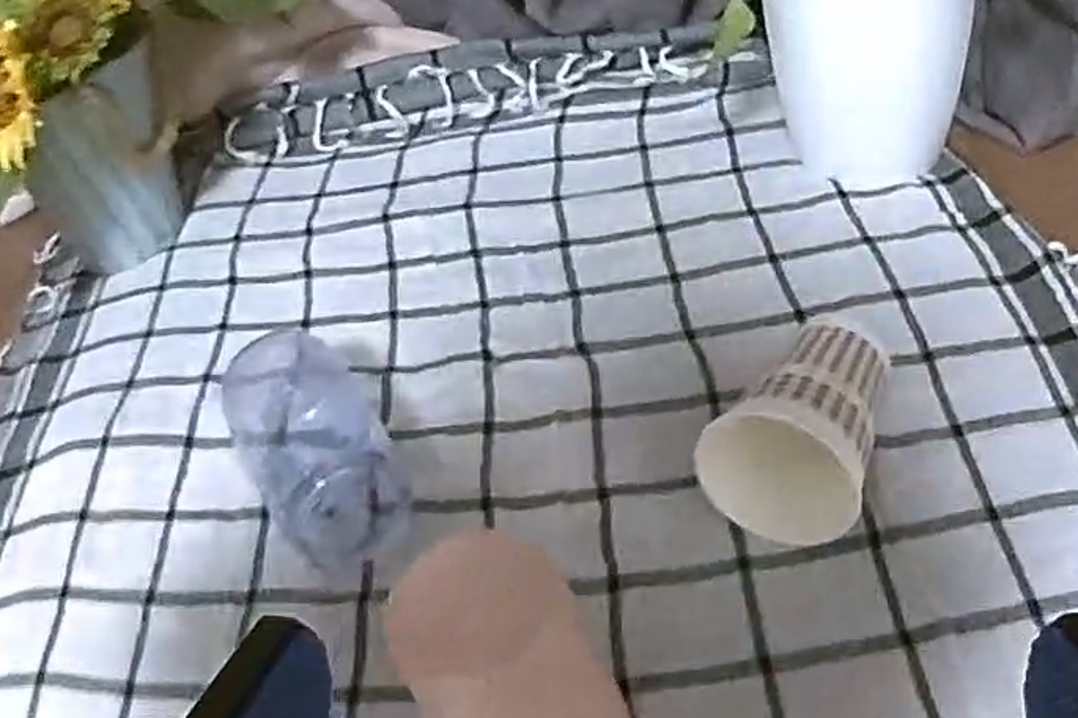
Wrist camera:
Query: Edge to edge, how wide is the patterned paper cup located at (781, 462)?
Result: 62 mm
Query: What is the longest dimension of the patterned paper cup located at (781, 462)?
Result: 101 mm
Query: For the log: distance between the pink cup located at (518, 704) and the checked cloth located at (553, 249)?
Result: 365 mm
